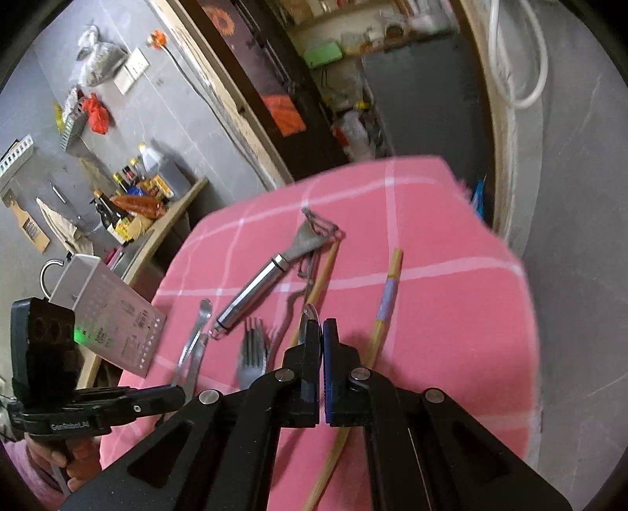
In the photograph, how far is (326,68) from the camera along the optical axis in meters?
1.34

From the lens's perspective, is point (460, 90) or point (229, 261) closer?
point (229, 261)

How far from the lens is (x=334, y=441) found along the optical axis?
0.366ft

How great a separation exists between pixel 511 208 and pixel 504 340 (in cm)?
75.2

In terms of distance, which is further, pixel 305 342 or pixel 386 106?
pixel 386 106

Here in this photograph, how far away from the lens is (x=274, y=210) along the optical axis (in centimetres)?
29.9

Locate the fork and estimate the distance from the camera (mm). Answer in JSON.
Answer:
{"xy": [253, 350], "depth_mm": 193}

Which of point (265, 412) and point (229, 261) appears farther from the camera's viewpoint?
point (229, 261)

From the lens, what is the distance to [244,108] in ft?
1.86

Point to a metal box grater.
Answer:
[106,315]

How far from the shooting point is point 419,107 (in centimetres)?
73.1

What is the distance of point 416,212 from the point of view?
19.4cm

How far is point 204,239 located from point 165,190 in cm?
50.5

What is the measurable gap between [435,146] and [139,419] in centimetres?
119.8

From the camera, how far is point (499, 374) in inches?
3.71

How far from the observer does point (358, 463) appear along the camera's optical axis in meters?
0.10

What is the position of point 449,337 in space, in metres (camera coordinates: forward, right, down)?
(0.124, 0.079, 0.043)

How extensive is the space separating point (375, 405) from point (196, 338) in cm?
24.3

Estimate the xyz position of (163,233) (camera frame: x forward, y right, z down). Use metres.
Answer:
(0.581, -0.427, -0.089)
